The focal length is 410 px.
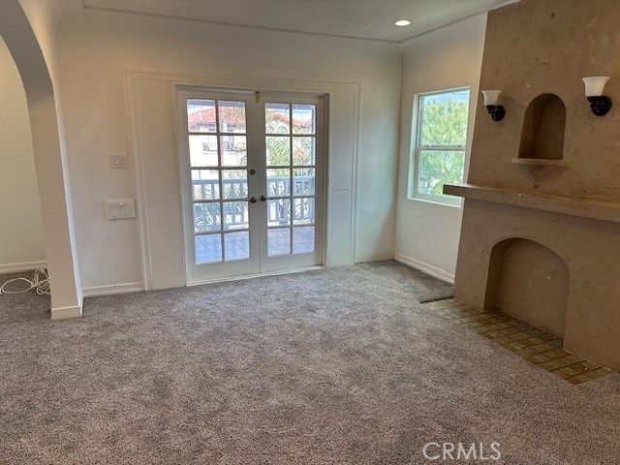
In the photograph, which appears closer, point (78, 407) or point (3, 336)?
point (78, 407)

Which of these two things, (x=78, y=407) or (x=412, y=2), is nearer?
(x=78, y=407)

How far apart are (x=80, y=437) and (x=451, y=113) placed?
4.06 m

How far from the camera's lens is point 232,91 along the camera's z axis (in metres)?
4.11

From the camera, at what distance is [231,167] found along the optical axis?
424cm

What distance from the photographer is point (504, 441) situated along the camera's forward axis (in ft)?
6.67

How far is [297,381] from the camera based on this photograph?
99.8 inches

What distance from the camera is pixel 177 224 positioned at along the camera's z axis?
13.4ft

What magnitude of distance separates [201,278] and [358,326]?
190 centimetres

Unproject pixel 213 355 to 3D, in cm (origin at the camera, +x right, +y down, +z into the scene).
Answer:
(-67, 85, 285)

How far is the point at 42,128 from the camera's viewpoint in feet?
10.3

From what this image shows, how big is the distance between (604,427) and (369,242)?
317 cm

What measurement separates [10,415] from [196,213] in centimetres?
237

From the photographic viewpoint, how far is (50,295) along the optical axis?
3.66m

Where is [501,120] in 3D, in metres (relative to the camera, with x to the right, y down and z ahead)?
(1.55, -0.91, 3.34)

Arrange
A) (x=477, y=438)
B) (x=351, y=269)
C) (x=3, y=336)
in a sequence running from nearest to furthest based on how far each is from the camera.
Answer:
(x=477, y=438) < (x=3, y=336) < (x=351, y=269)

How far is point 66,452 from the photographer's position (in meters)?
1.94

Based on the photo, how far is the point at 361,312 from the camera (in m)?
3.57

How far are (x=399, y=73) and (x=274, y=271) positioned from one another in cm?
270

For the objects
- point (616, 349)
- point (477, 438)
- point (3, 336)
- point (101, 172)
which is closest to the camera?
point (477, 438)

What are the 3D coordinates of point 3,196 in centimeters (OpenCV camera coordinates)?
(-331, -39, 443)

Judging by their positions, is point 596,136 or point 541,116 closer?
point 596,136

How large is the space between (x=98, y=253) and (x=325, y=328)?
2.31 metres
